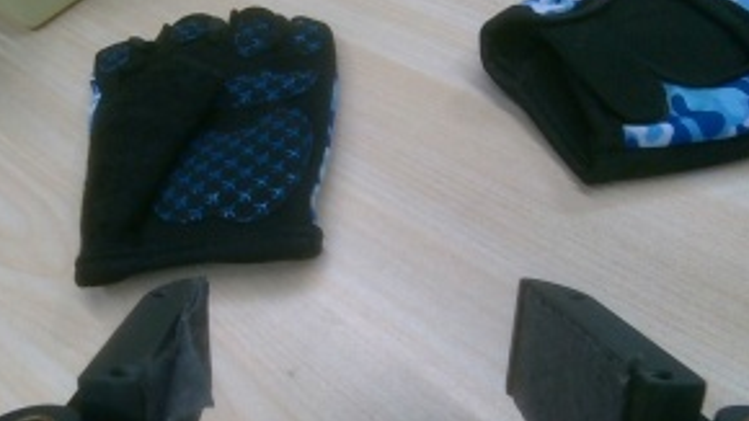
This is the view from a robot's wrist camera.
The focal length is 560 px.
Operator: Can I get the width of the glove seen at <213, 96>?
(1) 145 mm
(2) 278 mm
(3) 75 mm
(4) 535 mm
Robot: 3
Operator: What depth would a depth sensor at the camera report for the glove seen at <213, 96>?
(1) 426 mm
(2) 643 mm
(3) 282 mm
(4) 187 mm
Robot: 4
